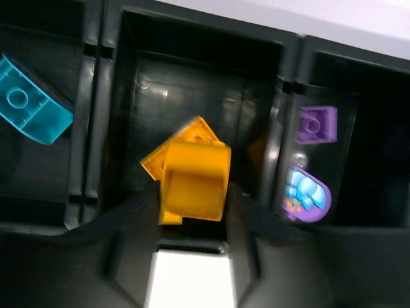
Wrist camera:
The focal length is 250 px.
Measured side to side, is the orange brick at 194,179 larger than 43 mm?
No.
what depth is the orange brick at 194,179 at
127 mm.
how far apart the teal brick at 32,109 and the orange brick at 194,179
132 mm.
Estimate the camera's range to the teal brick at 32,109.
173 mm.
